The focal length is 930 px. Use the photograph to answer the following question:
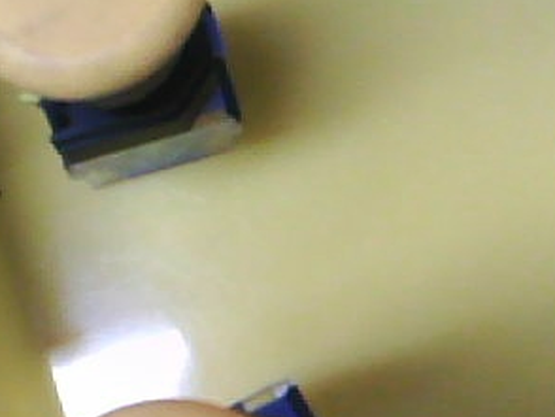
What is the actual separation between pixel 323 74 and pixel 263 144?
0.066 feet

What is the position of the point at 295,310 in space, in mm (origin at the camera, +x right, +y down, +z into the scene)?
(4, 21, 196)

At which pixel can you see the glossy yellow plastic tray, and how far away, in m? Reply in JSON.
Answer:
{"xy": [501, 272], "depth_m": 0.198}

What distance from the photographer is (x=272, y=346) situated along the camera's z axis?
0.637 feet

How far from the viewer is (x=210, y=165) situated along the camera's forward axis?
0.20 metres

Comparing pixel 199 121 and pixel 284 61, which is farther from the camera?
pixel 284 61

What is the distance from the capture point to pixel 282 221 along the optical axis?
0.20 meters

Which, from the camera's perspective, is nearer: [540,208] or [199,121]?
[199,121]

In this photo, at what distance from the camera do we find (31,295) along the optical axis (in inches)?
7.70

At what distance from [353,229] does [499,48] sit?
49 millimetres

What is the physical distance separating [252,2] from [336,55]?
2.2 cm

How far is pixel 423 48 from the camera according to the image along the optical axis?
0.21m

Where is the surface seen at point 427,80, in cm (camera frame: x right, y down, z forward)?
(3.1, -2.7, 20.6)

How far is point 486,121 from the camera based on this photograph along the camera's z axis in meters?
0.20

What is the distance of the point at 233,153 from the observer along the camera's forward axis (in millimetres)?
203

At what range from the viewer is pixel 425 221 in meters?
0.20

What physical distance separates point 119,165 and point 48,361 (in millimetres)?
45
